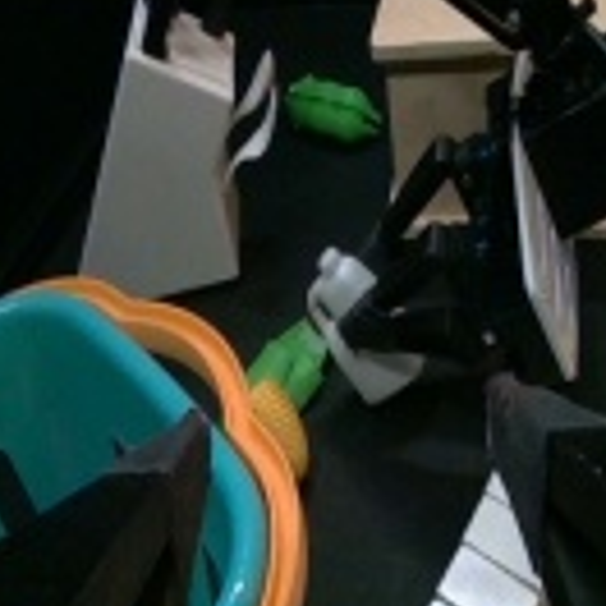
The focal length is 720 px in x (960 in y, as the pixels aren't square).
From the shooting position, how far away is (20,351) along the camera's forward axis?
325 mm

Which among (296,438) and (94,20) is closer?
(296,438)

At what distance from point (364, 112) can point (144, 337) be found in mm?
345

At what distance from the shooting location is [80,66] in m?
0.687

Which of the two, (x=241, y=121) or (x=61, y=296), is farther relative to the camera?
(x=241, y=121)

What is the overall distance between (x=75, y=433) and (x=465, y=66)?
275mm

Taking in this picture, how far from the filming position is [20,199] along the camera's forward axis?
0.615 m

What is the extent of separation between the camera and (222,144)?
48.4cm

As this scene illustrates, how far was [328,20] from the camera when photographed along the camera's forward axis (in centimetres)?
76.0

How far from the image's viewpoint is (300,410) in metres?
0.433

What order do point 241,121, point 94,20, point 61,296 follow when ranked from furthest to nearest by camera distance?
point 94,20 > point 241,121 > point 61,296

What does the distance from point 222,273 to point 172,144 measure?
0.078m

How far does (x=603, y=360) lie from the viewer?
41.1cm

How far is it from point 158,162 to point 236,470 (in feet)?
0.930

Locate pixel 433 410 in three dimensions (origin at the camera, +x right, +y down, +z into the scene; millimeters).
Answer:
(76, 47, 413)

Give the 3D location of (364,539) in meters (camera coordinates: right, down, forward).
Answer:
(0.033, 0.092, 0.373)

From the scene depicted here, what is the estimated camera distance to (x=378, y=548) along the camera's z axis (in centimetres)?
36.8

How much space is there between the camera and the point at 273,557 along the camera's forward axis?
0.219 metres

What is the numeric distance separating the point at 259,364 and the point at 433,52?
17.7cm

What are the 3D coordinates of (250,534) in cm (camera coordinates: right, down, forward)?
(-1.6, 5.3, 22.0)

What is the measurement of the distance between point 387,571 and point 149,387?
0.497 feet

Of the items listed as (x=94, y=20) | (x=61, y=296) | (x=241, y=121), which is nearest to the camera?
(x=61, y=296)
